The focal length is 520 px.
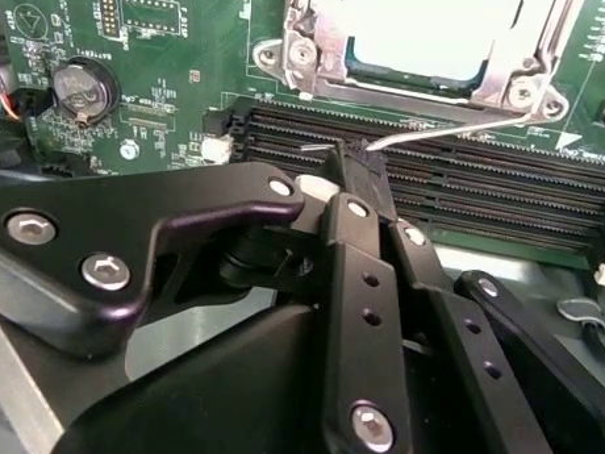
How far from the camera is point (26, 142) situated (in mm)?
209

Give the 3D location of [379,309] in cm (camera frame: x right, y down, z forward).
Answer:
(1.3, 1.4, 8.7)

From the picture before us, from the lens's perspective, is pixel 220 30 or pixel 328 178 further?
pixel 220 30

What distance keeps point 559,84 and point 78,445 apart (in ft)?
0.527

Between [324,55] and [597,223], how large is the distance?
0.112 meters

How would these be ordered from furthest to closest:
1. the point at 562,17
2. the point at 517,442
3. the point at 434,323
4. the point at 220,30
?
the point at 220,30 → the point at 562,17 → the point at 434,323 → the point at 517,442

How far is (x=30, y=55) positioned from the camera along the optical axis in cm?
18.7

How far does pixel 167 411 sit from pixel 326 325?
2.7cm

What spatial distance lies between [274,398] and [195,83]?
0.137 m

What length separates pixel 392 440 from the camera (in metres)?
0.064

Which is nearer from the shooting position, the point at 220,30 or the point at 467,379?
the point at 467,379

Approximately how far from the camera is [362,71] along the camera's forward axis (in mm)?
161

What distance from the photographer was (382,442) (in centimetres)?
6.3

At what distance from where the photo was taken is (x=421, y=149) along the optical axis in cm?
17.7

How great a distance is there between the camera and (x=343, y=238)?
105 millimetres

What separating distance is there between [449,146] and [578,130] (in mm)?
42

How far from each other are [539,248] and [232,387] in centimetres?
15.9

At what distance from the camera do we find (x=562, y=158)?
0.566 feet

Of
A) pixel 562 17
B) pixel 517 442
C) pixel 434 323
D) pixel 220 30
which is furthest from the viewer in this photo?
pixel 220 30

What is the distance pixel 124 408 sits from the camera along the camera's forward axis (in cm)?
6.2

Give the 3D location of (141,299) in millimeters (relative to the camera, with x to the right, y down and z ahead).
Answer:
(-22, 10, 73)

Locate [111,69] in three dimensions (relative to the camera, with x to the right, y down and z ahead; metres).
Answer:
(-0.068, -0.056, 0.184)

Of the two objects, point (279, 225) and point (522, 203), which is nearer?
point (279, 225)
